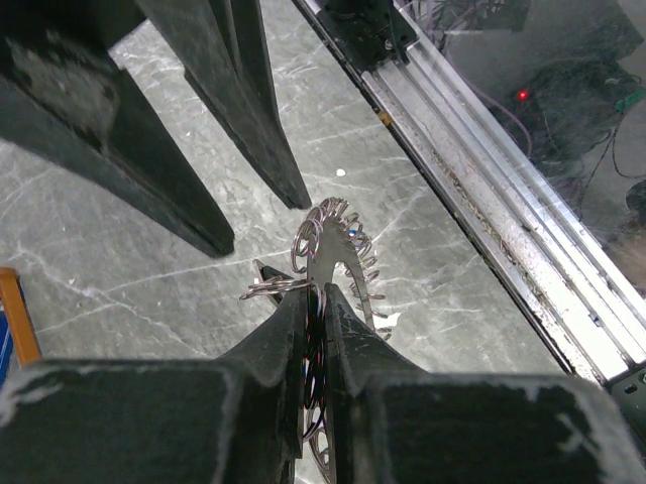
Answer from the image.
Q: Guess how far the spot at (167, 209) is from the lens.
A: I'd estimate 102 mm.
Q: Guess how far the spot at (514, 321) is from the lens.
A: 391 mm, roughly.
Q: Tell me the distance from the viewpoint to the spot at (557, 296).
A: The spot at (557, 296) sits about 386 mm away.
